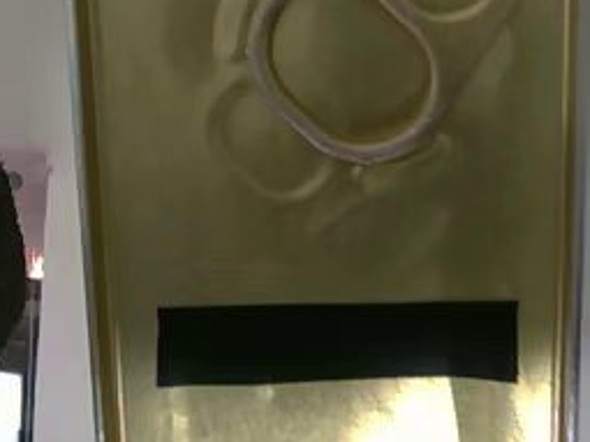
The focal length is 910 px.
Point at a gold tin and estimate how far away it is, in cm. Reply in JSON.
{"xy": [327, 251], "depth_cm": 11.0}
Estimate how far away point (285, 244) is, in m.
0.110
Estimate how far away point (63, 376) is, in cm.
16.2
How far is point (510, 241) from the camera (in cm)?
11.0
